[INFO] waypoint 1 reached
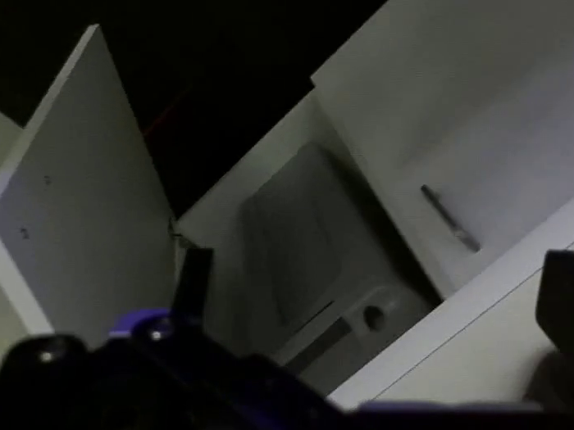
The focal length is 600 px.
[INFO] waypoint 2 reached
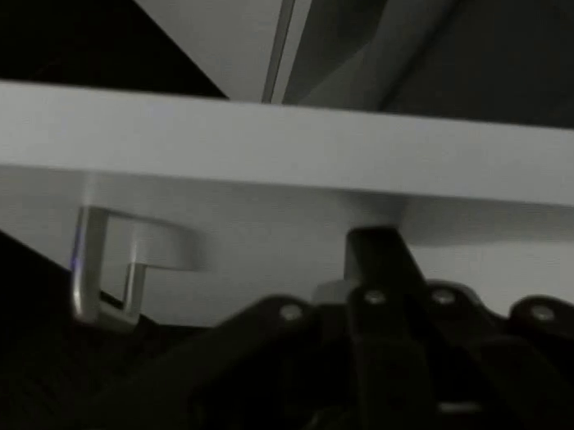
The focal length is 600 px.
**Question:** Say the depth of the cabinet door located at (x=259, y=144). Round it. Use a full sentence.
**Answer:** The depth of the cabinet door located at (x=259, y=144) is 0.13 metres.

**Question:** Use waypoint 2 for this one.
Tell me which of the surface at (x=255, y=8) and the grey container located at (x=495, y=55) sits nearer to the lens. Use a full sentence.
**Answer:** The nearer to the camera, of the surface at (x=255, y=8) and the grey container located at (x=495, y=55), is the grey container located at (x=495, y=55).

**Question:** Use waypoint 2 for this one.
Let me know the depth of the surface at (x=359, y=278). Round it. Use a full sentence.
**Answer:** The depth of the surface at (x=359, y=278) is 0.15 metres.

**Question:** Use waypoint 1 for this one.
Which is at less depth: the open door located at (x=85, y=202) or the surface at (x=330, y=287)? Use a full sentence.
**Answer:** Between the surface at (x=330, y=287) and the open door located at (x=85, y=202), the nearer to the camera turns out to be the open door located at (x=85, y=202).

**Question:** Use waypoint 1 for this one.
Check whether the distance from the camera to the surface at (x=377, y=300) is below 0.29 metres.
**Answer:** No

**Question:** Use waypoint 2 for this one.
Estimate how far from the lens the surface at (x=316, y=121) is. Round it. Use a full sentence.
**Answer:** The distance from the camera to the surface at (x=316, y=121) is 0.14 metres.

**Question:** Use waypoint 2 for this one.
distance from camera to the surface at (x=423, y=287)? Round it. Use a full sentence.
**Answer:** The z-distance from the camera to the surface at (x=423, y=287) is 0.13 metres.

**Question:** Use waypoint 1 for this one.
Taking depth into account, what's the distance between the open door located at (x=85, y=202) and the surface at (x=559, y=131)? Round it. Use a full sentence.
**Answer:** Measured in 3D, the distance from the open door located at (x=85, y=202) to the surface at (x=559, y=131) is 0.53 metres.

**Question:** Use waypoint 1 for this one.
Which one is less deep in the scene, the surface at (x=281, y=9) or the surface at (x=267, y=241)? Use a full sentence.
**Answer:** Of the two, the surface at (x=281, y=9) and the surface at (x=267, y=241), the one nearest the camera is the surface at (x=267, y=241).

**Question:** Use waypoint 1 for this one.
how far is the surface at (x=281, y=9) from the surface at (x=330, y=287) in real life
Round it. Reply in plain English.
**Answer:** Straight-line distance, the surface at (x=330, y=287) to the surface at (x=281, y=9): 0.71 metres.

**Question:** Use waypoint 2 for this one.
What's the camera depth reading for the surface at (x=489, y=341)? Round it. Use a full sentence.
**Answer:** The estimated depth of the surface at (x=489, y=341) from the camera is 0.11 metres.

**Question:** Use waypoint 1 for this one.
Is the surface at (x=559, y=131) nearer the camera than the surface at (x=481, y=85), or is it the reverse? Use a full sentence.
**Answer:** When the surface at (x=559, y=131) and the surface at (x=481, y=85) are compared by distance to the camera, the closer is the surface at (x=559, y=131).

